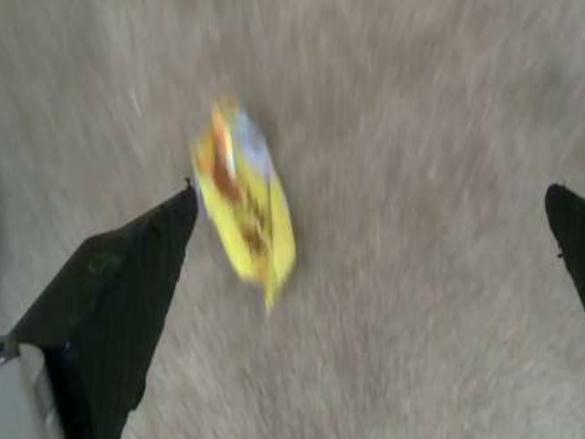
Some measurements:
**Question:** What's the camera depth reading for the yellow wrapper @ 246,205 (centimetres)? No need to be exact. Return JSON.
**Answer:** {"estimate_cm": 27}

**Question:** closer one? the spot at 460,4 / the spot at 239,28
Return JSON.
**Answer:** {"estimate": "spot at 460,4"}

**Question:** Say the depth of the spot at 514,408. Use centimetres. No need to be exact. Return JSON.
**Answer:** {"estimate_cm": 21}

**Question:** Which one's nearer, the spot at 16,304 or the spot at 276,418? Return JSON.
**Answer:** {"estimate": "spot at 276,418"}

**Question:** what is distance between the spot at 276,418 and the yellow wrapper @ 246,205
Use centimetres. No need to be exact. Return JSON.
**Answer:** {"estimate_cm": 10}

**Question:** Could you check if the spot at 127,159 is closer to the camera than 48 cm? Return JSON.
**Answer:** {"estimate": true}

